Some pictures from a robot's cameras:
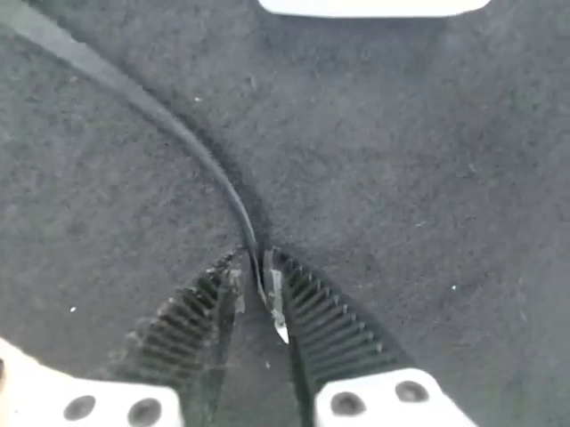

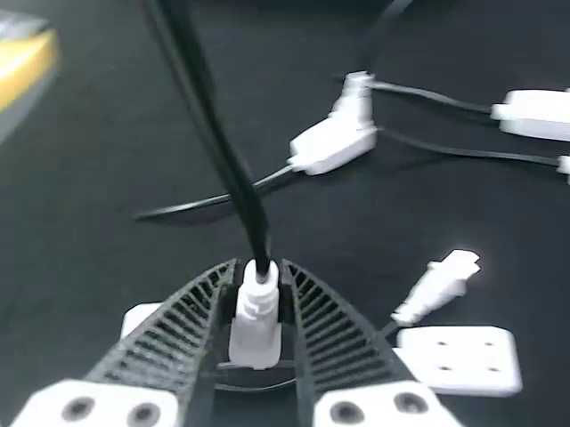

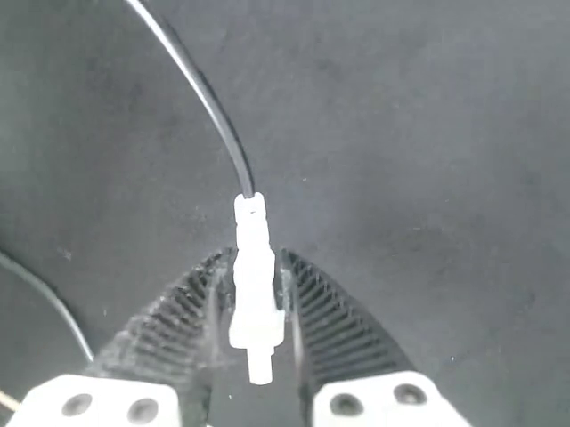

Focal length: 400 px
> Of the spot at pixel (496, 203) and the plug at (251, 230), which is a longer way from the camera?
The spot at pixel (496, 203)
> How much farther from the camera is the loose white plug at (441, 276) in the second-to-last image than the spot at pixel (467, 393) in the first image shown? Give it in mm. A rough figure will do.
69 mm
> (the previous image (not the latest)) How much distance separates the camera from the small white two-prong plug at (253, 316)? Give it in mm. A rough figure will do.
~120 mm
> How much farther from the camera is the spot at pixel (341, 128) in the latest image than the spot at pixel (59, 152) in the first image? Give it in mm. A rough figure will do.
76 mm
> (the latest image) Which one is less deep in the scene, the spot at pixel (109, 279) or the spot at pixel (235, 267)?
The spot at pixel (235, 267)
